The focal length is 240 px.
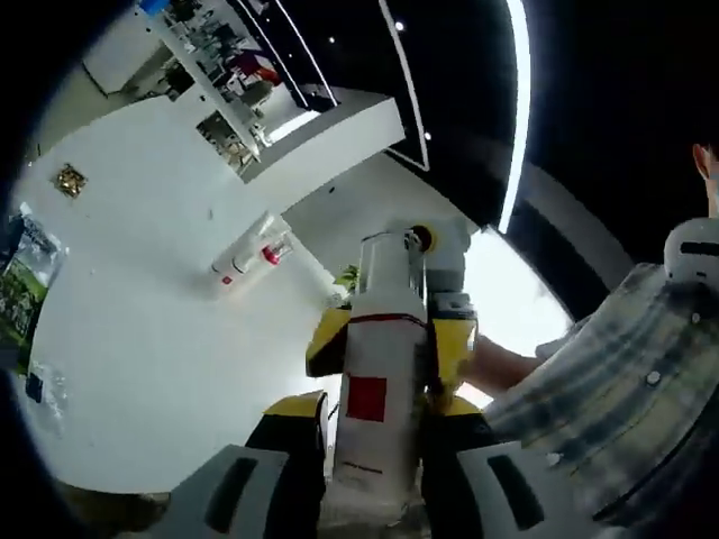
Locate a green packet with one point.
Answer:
(17, 294)

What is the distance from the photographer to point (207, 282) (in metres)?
0.360

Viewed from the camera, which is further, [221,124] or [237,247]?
[221,124]

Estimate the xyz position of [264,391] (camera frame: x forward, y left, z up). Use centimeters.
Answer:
(34.0, 17.6, -18.1)

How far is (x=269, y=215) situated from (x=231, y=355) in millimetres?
237

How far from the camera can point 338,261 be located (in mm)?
3045

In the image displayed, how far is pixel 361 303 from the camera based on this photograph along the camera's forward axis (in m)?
0.099

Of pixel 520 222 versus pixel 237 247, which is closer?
pixel 237 247

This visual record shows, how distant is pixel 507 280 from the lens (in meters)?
2.482

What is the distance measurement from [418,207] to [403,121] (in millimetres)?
1286

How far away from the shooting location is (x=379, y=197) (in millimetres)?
3292

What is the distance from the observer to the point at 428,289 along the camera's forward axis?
0.187m

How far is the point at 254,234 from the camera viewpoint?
0.357 m

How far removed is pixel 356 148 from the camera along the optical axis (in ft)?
8.798

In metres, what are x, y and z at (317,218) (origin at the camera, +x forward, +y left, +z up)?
(3.373, 0.776, 0.965)

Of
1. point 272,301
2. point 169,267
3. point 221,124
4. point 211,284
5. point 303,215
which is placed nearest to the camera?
point 169,267

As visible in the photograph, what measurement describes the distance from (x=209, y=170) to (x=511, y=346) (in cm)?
289.7

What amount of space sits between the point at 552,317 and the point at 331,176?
10.780ft
